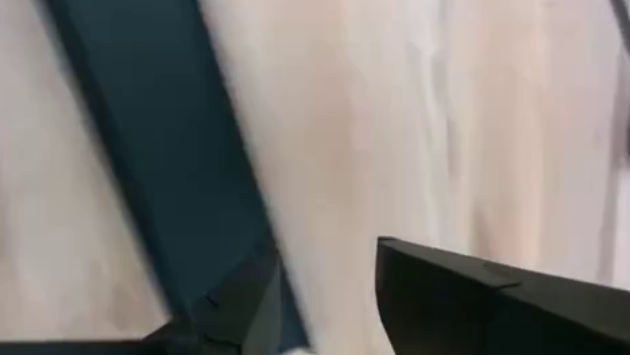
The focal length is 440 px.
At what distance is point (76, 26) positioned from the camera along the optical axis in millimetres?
146

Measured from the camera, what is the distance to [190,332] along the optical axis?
0.06 m

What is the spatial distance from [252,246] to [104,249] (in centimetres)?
5.8

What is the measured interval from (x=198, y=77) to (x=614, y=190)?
204 millimetres

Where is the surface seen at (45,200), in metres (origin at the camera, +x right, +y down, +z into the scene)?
(-0.100, 0.008, 0.155)

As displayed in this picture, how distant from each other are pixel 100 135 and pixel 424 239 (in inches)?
5.60

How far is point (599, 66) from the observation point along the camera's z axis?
0.670 feet

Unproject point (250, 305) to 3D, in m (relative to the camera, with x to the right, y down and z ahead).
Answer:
(-0.010, 0.020, 0.067)

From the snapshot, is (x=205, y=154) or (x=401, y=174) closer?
(x=205, y=154)

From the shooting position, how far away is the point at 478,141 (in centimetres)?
19.7

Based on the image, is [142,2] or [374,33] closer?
[142,2]

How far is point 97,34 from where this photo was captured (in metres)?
0.15

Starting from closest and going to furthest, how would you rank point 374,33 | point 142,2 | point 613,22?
point 142,2, point 374,33, point 613,22

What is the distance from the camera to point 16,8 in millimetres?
140

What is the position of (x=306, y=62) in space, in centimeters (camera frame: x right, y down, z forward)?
(-0.3, -4.4, 17.0)

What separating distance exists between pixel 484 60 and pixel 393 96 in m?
0.04

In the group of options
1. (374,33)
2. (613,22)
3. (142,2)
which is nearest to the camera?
(142,2)

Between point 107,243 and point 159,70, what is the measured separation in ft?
0.23

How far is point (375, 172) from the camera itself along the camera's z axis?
0.614 ft

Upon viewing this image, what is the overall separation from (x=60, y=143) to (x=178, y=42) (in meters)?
0.06

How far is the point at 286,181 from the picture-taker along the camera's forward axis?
17.8cm

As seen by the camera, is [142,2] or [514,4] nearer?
[142,2]

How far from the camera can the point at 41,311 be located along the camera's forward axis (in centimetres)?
16.2
